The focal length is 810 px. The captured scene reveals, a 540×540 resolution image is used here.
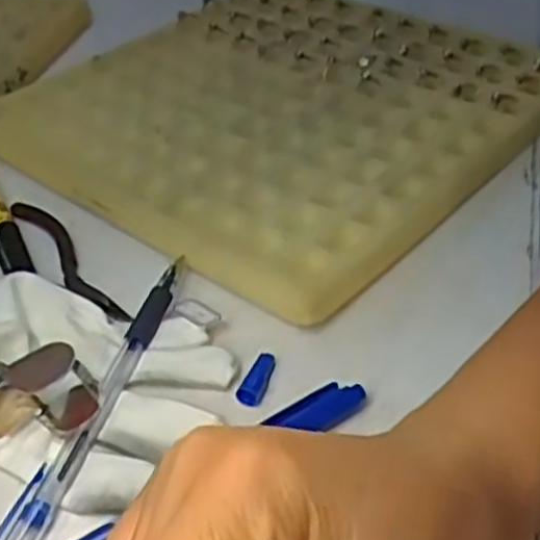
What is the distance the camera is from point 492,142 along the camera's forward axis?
0.426 m

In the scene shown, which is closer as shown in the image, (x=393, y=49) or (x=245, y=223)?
(x=245, y=223)

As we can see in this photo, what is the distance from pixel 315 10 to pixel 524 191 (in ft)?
0.705

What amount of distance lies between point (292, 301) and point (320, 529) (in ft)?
0.615

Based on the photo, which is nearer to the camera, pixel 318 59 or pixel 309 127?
pixel 309 127

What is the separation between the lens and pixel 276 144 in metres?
0.428

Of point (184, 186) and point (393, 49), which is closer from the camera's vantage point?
point (184, 186)

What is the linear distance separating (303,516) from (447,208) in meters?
0.264

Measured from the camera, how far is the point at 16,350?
1.085ft

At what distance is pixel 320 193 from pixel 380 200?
30mm

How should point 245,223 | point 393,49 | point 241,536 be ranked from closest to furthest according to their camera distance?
point 241,536 → point 245,223 → point 393,49

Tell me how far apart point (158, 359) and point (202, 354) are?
0.018 m

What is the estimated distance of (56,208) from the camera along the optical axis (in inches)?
17.04

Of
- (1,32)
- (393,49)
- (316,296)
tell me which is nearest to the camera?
(316,296)

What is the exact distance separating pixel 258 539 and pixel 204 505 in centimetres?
1.2

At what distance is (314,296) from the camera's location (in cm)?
34.1

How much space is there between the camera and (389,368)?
13.15 inches

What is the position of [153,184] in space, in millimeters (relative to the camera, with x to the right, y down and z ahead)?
(-59, -43, 408)

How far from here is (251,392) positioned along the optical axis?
12.54 inches

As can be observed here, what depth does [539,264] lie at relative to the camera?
0.371 meters

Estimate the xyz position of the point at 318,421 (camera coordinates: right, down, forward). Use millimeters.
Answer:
(19, 58, 311)

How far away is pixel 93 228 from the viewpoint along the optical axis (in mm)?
420

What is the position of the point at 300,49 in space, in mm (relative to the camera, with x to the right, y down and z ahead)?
(19, -139, 506)
